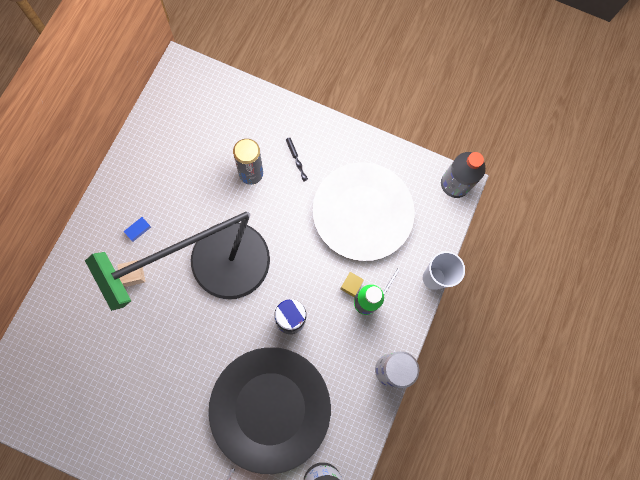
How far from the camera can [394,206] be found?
124.4 centimetres

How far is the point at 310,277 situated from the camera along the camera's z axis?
47.55 inches

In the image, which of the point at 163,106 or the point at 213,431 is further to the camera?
the point at 163,106

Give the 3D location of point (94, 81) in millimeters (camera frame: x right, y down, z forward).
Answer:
(-423, -297, 1082)

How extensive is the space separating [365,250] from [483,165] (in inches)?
11.60

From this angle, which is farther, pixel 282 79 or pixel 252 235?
pixel 282 79

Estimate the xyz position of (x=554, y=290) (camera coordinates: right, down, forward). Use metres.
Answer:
(0.790, 0.170, 1.942)

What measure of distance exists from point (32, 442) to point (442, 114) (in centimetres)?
161.9

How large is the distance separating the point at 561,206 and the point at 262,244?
1265 mm

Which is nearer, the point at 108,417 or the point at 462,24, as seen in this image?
the point at 108,417

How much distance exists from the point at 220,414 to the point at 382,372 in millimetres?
328

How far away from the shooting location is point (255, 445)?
1121mm

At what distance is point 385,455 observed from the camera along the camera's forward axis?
179.6 cm

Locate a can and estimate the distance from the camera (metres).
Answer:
[248,161], 1.120 metres

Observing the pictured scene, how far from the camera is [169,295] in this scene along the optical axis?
1.19m

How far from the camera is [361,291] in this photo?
1112mm

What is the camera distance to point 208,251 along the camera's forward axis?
1192mm

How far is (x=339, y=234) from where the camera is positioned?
48.22 inches

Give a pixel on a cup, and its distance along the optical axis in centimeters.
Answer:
(444,271), 120.7 centimeters
